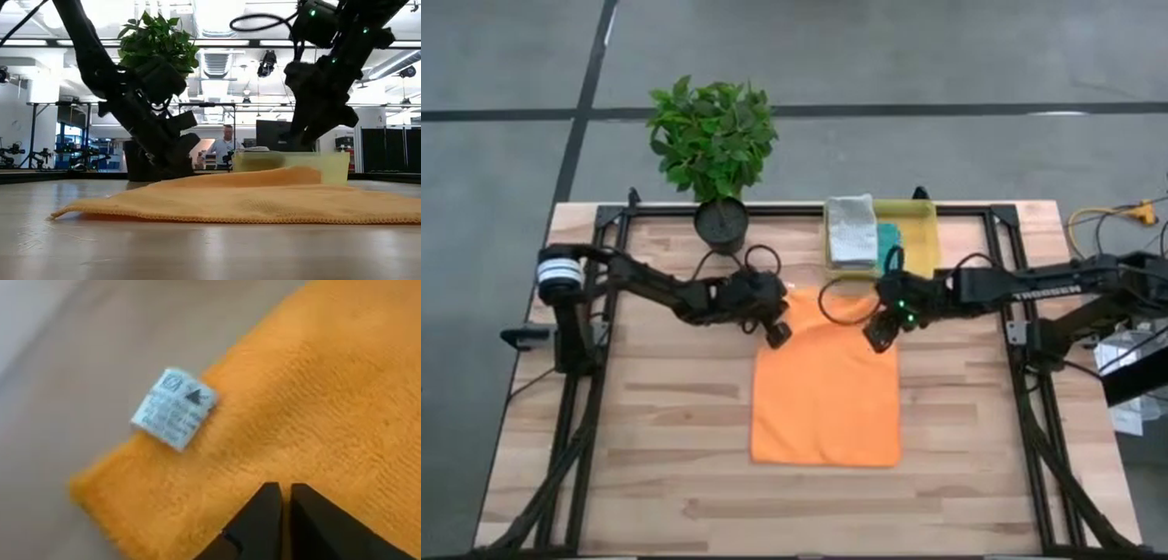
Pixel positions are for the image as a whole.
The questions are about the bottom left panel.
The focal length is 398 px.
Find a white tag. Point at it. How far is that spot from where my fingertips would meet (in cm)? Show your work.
Where the fingertips would meet: at (286, 501), depth ≈ 11.0 cm
White tag: at (174, 406), depth ≈ 11.0 cm
Ahead = object depth - fingertip depth = 11.0 - 11.0 = 0.0 cm
Right of the fingertips ≈ -3.1 cm
Down from the fingertips ≈ -2.6 cm
Total distance = √(ahead² + right² + down²) = √(0.0² + (-3.1)² + (-2.6)²) = 4.0 cm
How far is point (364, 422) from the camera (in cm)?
11.5
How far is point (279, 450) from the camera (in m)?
0.111
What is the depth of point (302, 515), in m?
0.087
